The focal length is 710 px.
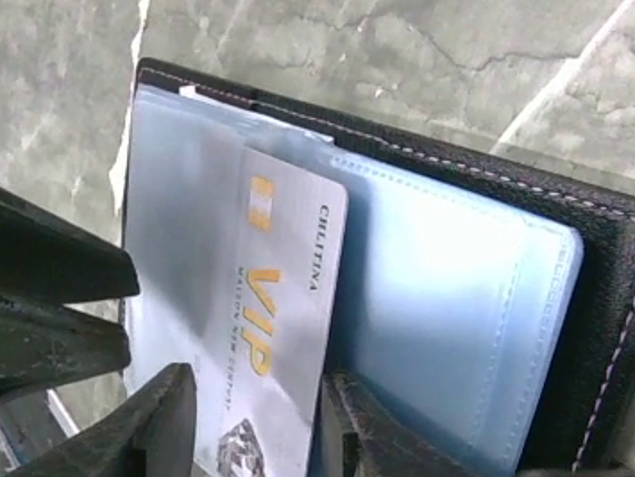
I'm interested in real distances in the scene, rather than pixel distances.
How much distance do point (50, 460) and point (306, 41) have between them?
0.105 meters

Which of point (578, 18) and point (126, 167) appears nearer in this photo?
point (578, 18)

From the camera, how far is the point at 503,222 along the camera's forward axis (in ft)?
0.370

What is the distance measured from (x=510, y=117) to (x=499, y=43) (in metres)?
0.012

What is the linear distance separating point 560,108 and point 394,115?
0.035 meters

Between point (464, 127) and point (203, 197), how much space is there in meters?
0.071

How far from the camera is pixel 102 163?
24.0 cm

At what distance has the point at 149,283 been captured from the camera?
7.87 inches

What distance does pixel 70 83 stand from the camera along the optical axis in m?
0.252

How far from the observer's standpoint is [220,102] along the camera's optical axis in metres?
0.177

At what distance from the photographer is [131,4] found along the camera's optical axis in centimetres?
21.5

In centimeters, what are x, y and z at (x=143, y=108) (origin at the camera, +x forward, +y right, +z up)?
(19.0, -4.7, 3.5)

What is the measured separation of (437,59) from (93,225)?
0.522ft

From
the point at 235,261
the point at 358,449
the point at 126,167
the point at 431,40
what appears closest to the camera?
the point at 358,449

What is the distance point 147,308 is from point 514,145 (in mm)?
121

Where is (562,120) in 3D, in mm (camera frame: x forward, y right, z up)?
(115, 39, 19)

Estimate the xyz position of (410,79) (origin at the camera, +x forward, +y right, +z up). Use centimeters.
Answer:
(13.8, 1.8, 3.0)

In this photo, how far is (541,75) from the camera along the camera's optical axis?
11.8 centimetres

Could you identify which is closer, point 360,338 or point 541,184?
point 541,184

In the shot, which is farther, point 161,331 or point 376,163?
point 161,331

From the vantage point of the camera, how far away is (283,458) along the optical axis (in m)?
0.158

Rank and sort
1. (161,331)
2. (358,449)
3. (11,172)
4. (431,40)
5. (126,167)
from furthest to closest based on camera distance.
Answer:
(11,172)
(126,167)
(161,331)
(431,40)
(358,449)

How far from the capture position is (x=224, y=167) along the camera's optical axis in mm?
166
